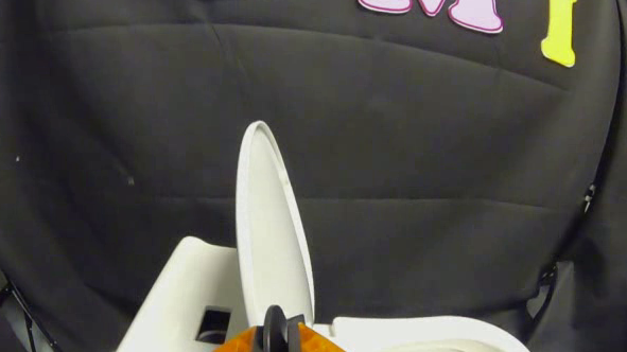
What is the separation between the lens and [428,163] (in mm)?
770

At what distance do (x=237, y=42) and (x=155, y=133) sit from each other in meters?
0.26

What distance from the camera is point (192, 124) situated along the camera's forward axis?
643mm

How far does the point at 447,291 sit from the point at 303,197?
0.57 m

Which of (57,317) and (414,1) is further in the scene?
(57,317)

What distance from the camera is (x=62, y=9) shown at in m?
0.49

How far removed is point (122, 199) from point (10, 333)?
730 mm

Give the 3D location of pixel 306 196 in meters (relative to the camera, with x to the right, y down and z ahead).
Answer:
(-0.015, 0.050, 0.742)

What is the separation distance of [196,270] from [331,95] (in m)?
0.46

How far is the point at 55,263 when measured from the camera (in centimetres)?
72.9

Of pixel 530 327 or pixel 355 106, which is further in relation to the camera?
pixel 530 327

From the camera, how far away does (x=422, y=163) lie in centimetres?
76.7

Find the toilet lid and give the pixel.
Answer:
[271, 221]

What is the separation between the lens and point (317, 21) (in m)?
0.62

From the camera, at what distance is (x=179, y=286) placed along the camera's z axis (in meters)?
0.39

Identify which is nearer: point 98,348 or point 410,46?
point 410,46

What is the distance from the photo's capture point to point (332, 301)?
34.03 inches

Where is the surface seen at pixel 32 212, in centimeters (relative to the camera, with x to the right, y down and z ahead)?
(-70.5, 9.7, 66.4)
